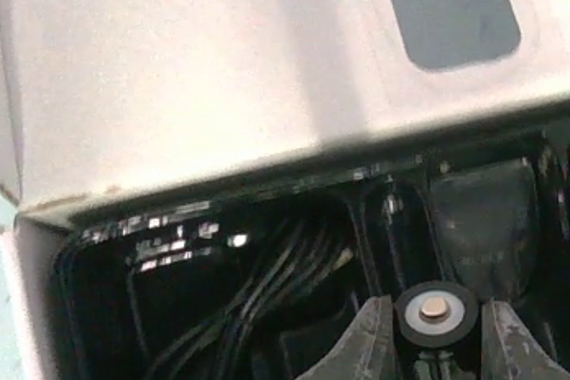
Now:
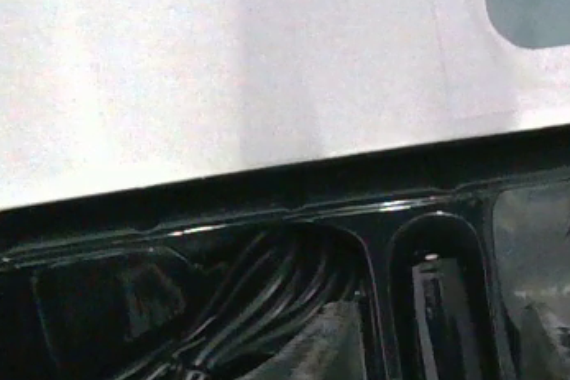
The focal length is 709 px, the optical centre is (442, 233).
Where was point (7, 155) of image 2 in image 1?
[128, 156]
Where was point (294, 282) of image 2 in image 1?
[303, 246]
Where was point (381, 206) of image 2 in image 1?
[356, 176]
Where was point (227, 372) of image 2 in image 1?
[263, 325]
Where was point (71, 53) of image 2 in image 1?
[166, 96]
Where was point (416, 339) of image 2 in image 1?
[386, 262]
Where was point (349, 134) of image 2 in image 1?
[330, 127]
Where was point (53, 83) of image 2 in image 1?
[155, 113]
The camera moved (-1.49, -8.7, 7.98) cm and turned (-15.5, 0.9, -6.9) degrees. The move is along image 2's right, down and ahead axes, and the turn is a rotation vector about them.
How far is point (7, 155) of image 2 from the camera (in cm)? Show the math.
Match in image 1: (128, 156)
Lens distortion: small
Without the rotation = (128, 156) rotated by (15.5, -0.9, 6.9) degrees = (114, -93)
Shift in y = -93 - 155 = -248 px
Pixels from centre = -93 - 233 = -326 px
Depth = (focal length * move down - pixels from centre * move ahead) / shift = (709 * (-8.7) - (-326) * 7.98) / (-248) = (-6168.3 - (-2601.48)) / (-248) = -3566.82 / (-248) = 14.4 cm
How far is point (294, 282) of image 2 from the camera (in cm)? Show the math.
Match in image 1: (303, 246)
Lens distortion: small
Without the rotation = (303, 246) rotated by (15.5, -0.9, 6.9) degrees = (297, 32)
Shift in y = 32 - 282 = -250 px
Pixels from centre = 32 - 233 = -201 px
Depth = (focal length * move down - pixels from centre * move ahead) / shift = (709 * (-8.7) - (-201) * 7.98) / (-250) = (-6168.3 - (-1603.98)) / (-250) = -4564.32 / (-250) = 18.3 cm
